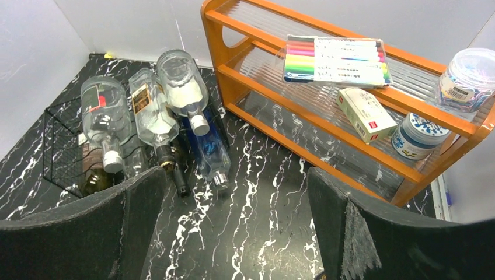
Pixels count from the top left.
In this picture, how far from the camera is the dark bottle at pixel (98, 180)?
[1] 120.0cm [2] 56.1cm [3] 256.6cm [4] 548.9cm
2

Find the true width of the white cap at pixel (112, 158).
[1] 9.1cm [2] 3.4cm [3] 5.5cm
2

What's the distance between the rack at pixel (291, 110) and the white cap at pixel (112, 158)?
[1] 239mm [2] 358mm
2

